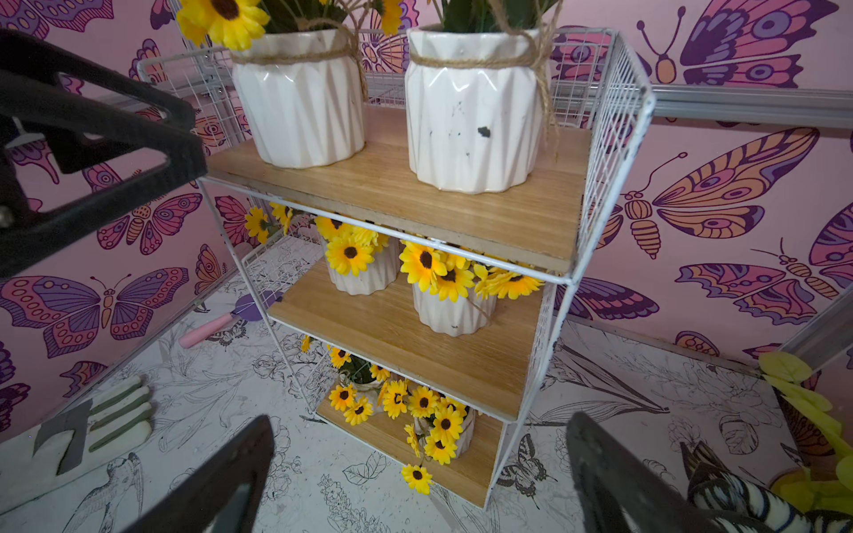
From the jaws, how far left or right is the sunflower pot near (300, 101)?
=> left: 3 inches
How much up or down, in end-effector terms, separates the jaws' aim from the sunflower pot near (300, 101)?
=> up: 3 inches
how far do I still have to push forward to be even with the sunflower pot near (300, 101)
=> roughly 6 inches
